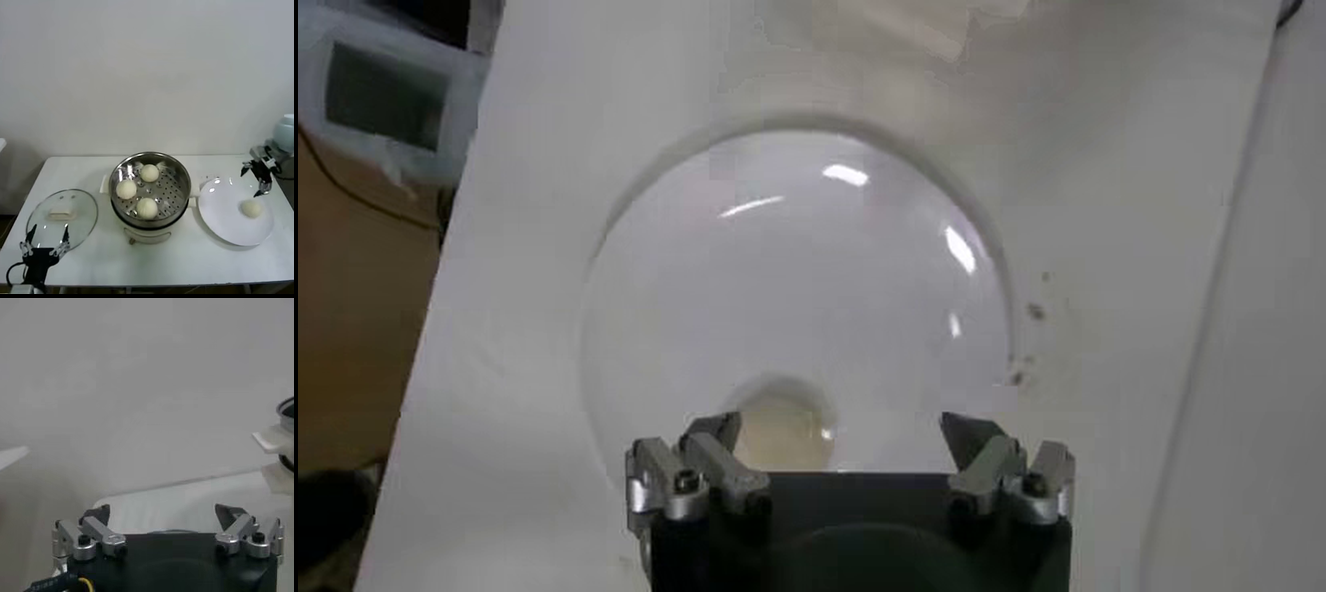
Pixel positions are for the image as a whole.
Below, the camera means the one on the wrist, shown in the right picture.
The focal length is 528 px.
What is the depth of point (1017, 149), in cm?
41.7
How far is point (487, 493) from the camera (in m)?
0.376
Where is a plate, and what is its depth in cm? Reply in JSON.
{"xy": [780, 289], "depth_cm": 39.5}
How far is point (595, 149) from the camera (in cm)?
37.9
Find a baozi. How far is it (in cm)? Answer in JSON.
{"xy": [780, 423], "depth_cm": 39.8}
